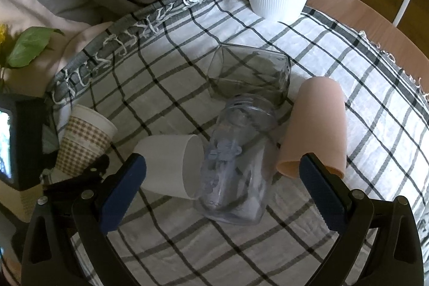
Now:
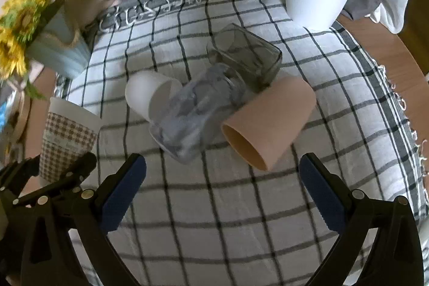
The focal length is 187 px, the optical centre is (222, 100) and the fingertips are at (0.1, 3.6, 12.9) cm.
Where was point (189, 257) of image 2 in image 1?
out of view
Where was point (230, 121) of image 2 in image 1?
[288, 155]
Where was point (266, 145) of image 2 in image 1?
[335, 156]
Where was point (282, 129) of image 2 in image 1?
[339, 132]
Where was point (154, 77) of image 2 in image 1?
[169, 144]
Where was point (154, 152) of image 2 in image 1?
[203, 223]
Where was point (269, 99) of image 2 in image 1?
[309, 110]
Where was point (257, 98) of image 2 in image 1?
[293, 115]
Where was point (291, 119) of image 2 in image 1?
[339, 118]
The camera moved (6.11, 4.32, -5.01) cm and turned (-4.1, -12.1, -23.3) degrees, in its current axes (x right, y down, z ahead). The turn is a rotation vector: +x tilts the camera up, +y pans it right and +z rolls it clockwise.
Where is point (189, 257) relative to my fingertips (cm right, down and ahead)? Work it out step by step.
In image 1: out of view, so can't triangulate
Depth by eye ≈ 17.1 cm
Right of the camera ≈ -4.1 cm
Down from the camera ≈ 19.8 cm
Offset = (right, down, depth) − fingertips = (-4.1, 19.8, 17.1) − (0.1, 3.6, 12.9) = (-4.2, 16.2, 4.2) cm
Between the fingers? no
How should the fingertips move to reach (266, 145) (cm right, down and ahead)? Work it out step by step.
In image 1: (335, 156)
Lens distortion: too large to triangulate
Depth by eye ≈ 16.8 cm
Right of the camera ≈ 4.1 cm
Down from the camera ≈ 4.2 cm
Offset = (right, down, depth) − fingertips = (4.1, 4.2, 16.8) − (0.1, 3.6, 12.9) = (4.0, 0.6, 3.9) cm
Between the fingers? no
